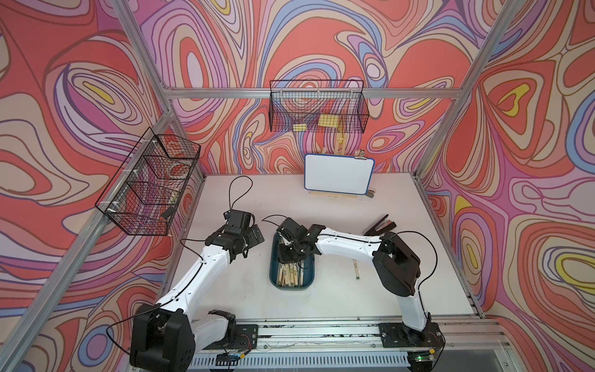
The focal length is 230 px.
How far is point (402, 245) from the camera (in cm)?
53.4
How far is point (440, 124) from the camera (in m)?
1.031
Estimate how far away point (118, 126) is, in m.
0.701
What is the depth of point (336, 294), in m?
0.842
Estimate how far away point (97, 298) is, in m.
0.632
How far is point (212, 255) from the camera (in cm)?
53.6
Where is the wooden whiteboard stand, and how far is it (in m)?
(340, 144), 0.936 m
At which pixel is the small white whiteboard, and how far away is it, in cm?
(342, 174), 99.9 cm
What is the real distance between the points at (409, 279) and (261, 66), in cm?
86.2
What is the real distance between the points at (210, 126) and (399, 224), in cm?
96.7
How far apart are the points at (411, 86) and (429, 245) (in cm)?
71.5
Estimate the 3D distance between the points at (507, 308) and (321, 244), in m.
0.665
